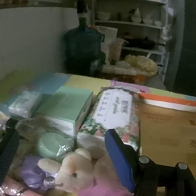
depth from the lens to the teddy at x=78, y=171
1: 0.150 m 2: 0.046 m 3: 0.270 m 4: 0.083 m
1
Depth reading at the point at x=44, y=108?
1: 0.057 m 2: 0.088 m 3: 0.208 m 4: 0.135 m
3
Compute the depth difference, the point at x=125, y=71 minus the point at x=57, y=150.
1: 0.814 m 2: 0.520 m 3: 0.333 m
1
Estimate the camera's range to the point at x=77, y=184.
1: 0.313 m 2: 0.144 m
2
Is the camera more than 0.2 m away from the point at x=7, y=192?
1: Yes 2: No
2
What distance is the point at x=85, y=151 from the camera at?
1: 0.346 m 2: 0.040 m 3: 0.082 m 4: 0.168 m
4
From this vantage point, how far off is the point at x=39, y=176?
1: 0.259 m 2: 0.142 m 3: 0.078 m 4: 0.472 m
2
